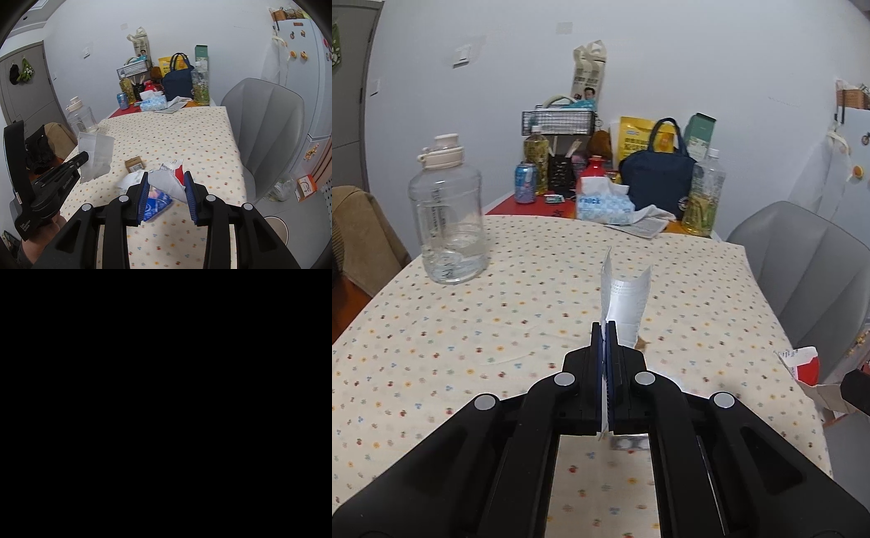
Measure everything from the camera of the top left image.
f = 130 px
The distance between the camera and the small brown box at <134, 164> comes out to 32.3 centimeters.
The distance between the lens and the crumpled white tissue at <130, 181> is 29.3 centimeters.
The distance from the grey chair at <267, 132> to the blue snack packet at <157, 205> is 55.2 centimeters.
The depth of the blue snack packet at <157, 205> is 22.8 centimeters.
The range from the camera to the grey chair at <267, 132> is 44.1 centimeters.
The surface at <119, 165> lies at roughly 37.2 centimeters from the camera.
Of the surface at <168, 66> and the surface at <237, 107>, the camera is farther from the surface at <168, 66>.
